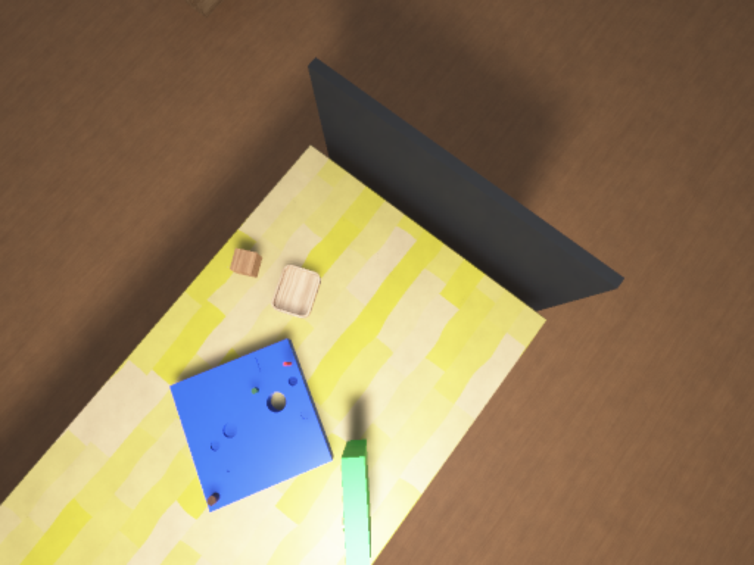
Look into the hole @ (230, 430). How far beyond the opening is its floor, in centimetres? 0.9 cm
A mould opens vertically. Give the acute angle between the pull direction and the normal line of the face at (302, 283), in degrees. 0 degrees
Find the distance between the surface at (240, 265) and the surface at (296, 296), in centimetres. 11.3 cm
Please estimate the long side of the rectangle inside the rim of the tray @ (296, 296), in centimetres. 8.0 cm
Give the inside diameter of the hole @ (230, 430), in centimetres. 2.5 cm
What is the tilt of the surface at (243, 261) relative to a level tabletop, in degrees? 0 degrees
